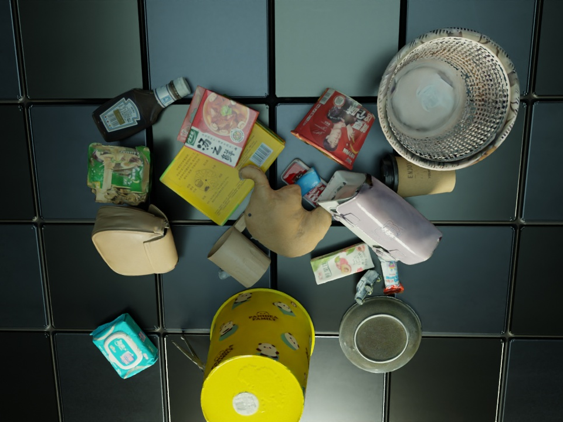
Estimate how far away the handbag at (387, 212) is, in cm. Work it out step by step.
Opposite edges: (331, 177), (429, 258)
Real size parallel to the image plane ~ 23.9 cm
Size in the image = sqrt((429 - 331)**2 + (258 - 177)**2) = 127 px
Focal length ~ 540 px
Distance = focal length * real size / size in the image = 540 * 23.9 / 127 = 101.6 cm
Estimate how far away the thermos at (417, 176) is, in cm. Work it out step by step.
Opposite edges: (380, 167), (454, 188)
Real size parallel to the image plane ~ 14.9 cm
Size in the image = sqrt((454 - 380)**2 + (188 - 167)**2) = 77 px
Distance = focal length * real size / size in the image = 540 * 14.9 / 77 = 104.5 cm
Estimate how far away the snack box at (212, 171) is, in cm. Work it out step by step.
Opposite edges: (259, 121), (195, 207)
Real size parallel to the image plane ~ 21.2 cm
Size in the image = sqrt((259 - 195)**2 + (207 - 121)**2) = 107 px
Distance = focal length * real size / size in the image = 540 * 21.2 / 107 = 107.0 cm
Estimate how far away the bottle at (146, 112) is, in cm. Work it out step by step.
Opposite edges: (98, 129), (188, 82)
Real size parallel to the image plane ~ 20.1 cm
Size in the image = sqrt((188 - 98)**2 + (129 - 82)**2) = 102 px
Distance = focal length * real size / size in the image = 540 * 20.1 / 102 = 106.4 cm
